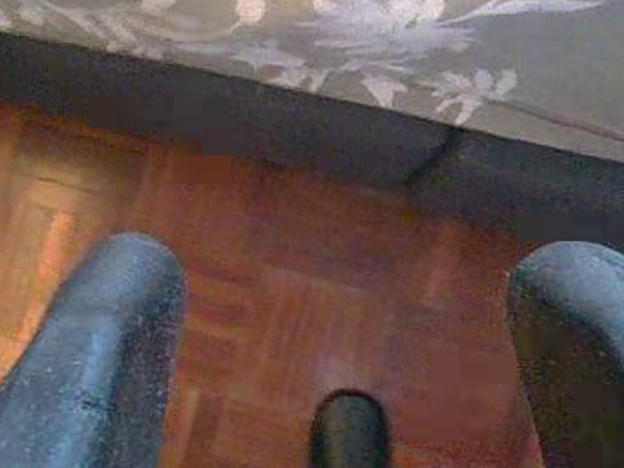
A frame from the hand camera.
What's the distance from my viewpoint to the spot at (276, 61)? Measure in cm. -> Roughly 35.9 cm.
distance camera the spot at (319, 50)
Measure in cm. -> The camera is 33.7 cm from the spot at (319, 50).
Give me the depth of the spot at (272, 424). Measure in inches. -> 25.8 in.
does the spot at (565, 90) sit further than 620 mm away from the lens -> No
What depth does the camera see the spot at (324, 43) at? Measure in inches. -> Somewhere near 12.9 in.
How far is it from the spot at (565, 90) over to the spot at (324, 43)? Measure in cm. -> The distance is about 11.4 cm.
